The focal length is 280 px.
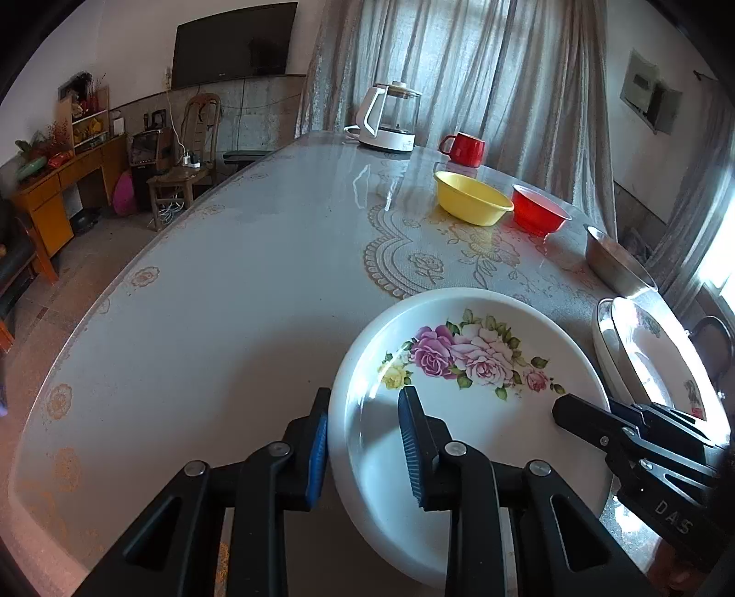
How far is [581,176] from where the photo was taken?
4.221 ft

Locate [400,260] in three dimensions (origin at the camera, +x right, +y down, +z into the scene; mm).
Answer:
(30, -52, 236)

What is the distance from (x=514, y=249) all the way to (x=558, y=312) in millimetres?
111

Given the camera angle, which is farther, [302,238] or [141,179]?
[141,179]

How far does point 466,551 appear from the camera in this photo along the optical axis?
0.041 meters

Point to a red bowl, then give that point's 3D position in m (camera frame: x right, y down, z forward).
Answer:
(540, 214), at (0.263, -0.160, 0.342)

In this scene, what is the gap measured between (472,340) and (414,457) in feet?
0.299

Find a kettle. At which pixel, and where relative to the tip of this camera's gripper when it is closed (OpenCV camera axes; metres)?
[391,120], offset (0.060, -0.495, 0.395)

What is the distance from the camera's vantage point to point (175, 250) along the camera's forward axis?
0.199 metres

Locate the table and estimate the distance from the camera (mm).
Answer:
(230,299), 172 mm

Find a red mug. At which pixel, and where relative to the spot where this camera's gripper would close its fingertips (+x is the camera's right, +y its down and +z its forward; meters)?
[464, 149], offset (0.263, -0.486, 0.481)

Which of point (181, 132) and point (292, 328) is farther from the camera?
point (181, 132)

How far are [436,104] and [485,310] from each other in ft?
6.013

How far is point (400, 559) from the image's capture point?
6.4 centimetres

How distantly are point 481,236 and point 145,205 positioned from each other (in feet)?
8.417

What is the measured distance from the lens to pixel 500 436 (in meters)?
0.130

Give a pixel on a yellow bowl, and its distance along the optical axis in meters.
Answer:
[473,202], 0.299 meters

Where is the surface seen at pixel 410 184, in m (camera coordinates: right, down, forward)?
(0.071, -0.214, 0.404)

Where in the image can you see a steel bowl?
(616, 267)

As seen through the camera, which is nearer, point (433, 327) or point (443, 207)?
point (433, 327)

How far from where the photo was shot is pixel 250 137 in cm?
162.8

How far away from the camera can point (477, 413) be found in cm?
13.8

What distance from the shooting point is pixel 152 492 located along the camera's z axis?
0.267 ft
